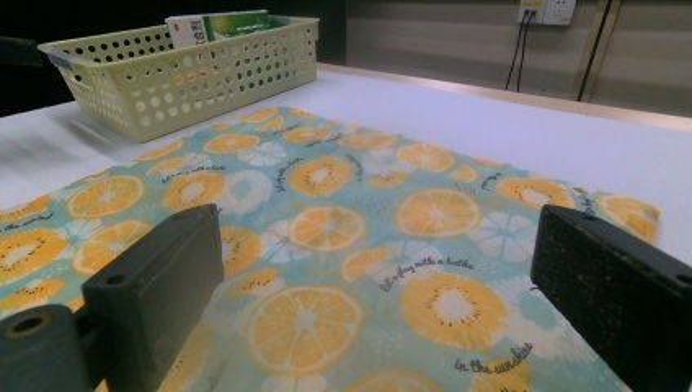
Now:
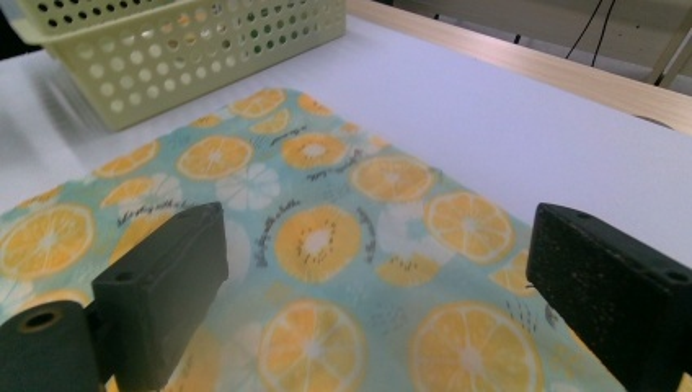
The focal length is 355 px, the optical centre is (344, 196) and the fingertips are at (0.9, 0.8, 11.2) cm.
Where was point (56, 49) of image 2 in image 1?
[109, 71]
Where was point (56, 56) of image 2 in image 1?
[108, 76]
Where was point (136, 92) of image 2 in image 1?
[161, 110]
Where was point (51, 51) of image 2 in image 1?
[104, 73]
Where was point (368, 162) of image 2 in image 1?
[348, 137]
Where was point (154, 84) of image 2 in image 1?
[174, 105]
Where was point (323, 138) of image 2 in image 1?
[312, 129]
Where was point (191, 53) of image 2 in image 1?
[204, 83]
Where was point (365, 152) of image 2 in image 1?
[345, 133]
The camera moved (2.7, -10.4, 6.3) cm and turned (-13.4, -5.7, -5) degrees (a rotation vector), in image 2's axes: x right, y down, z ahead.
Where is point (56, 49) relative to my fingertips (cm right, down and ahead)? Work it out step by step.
In image 1: (109, 71)
Lens distortion: small
Without the rotation = (109, 71) rotated by (13.4, 5.7, 5) degrees = (148, -42)
Parallax in x = 148 - 56 = 92 px
Pixels from centre = 148 - 344 = -196 px
Depth = (focal length * move right - pixels from centre * move ahead) / parallax = (355 * 2.7 - (-196) * 6.3) / 92 = (958.5 - (-1234.8)) / 92 = 2193.3 / 92 = 23.8 cm
Right of the camera ≈ -19.5 cm
Down from the camera ≈ -10.0 cm
From the fingertips = (right, down, depth) - fingertips = (-19.5, -10.0, 23.8) - (0.9, 0.8, 11.2) = (-20.4, -10.8, 12.6) cm
Between the fingers? no
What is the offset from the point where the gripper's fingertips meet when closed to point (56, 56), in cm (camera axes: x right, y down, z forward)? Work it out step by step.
In image 1: (108, 76)
Lens distortion: small
Without the rotation = (108, 76) rotated by (13.4, 5.7, 5) degrees = (147, -36)
Parallax in y = -36 - 56 = -92 px
Pixels from centre = -36 - 196 = -232 px
Depth = (focal length * move down - pixels from centre * move ahead) / parallax = (355 * (-10.4) - (-232) * 6.3) / (-92) = (-3692 - (-1461.6)) / (-92) = -2230.4 / (-92) = 24.2 cm
Right of the camera ≈ -19.9 cm
Down from the camera ≈ -9.7 cm
From the fingertips = (right, down, depth) - fingertips = (-19.9, -9.7, 24.2) - (0.9, 0.8, 11.2) = (-20.8, -10.5, 13.0) cm
Between the fingers? no
